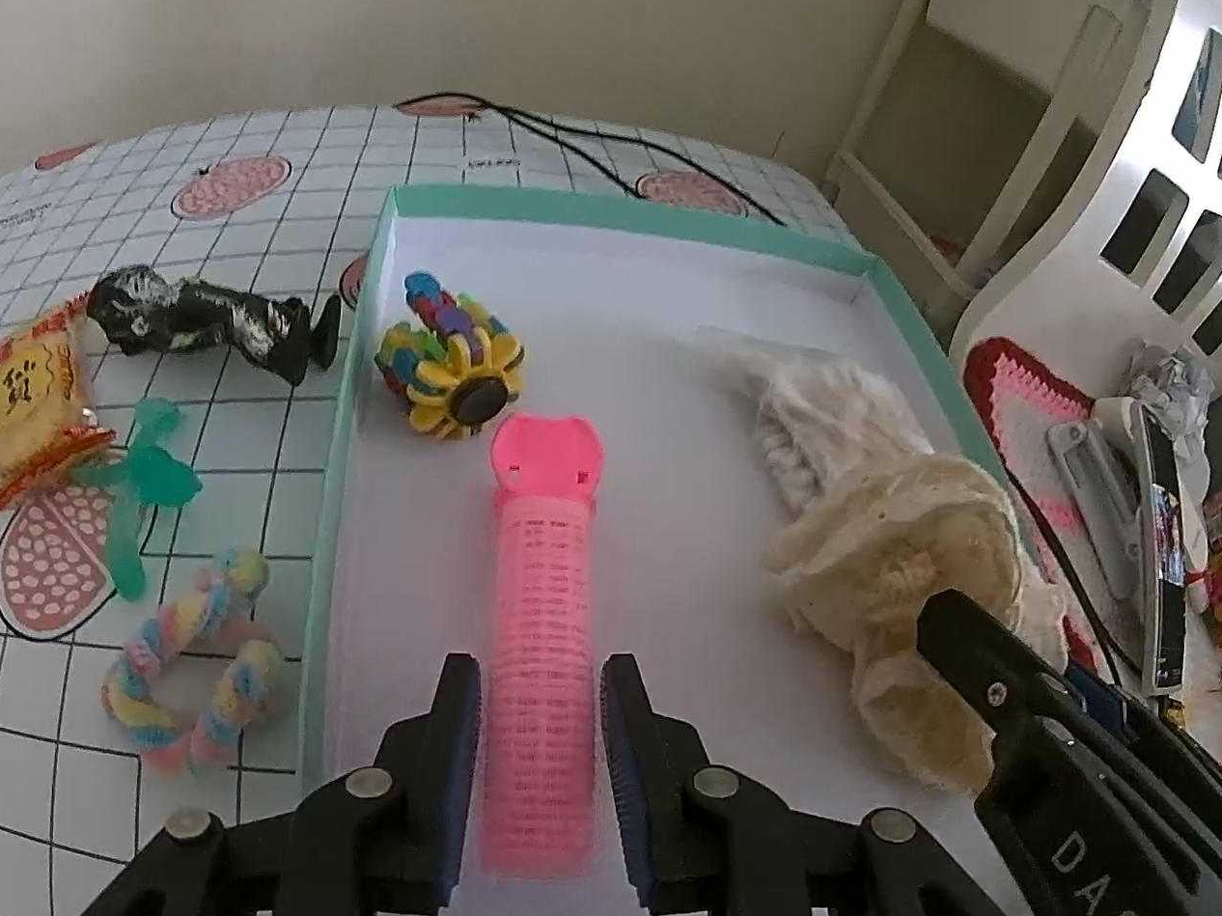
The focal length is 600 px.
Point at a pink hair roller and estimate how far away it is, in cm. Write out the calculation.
Pixel: (540, 708)
Edges: (495, 645), (590, 647)
Span in pixels = sqrt((590 - 495)**2 + (647 - 645)**2) = 95 px
Real span ~ 2.0 cm
Distance = focal length * real span / span in pixels = 600 * 2.0 / 95 = 12.6 cm
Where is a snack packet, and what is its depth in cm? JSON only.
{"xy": [41, 426], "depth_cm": 13.8}
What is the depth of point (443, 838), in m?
0.07
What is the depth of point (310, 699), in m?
0.11
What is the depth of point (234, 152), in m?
0.28
